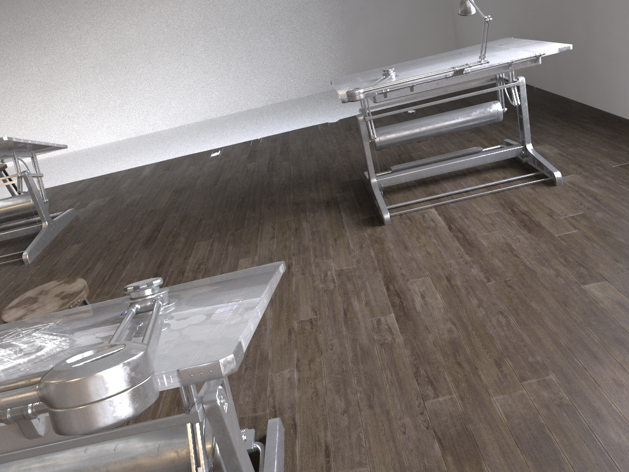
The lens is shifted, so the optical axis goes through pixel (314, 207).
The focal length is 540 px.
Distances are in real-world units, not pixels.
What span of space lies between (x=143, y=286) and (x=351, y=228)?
6.98 feet

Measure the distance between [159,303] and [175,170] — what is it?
4587mm

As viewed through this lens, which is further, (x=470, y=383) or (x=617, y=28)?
(x=617, y=28)

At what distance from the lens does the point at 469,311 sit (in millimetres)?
2254

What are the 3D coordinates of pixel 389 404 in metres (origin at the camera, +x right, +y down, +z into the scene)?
(0.26, 0.68, 1.87)

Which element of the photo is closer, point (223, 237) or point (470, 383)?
point (470, 383)

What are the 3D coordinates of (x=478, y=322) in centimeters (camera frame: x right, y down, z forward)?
(66, 46, 217)

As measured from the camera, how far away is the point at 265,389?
6.86 ft

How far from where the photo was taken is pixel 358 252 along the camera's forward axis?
117 inches

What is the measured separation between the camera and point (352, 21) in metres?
7.65

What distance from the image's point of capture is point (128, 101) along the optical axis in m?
7.89

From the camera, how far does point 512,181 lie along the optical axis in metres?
3.39

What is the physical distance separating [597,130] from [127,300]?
145 inches

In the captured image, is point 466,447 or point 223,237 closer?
point 466,447

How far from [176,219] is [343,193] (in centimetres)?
131

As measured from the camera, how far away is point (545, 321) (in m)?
2.09

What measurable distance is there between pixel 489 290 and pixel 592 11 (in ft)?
9.41

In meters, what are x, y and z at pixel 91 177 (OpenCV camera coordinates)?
(-2.55, -0.35, 6.22)

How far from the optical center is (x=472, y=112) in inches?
143

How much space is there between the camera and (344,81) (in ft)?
11.7

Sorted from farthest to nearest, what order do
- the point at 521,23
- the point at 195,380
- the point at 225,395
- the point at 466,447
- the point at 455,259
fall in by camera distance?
the point at 521,23 > the point at 455,259 > the point at 466,447 > the point at 225,395 > the point at 195,380

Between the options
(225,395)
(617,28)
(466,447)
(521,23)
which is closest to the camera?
(225,395)

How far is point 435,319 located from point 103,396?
1.85m
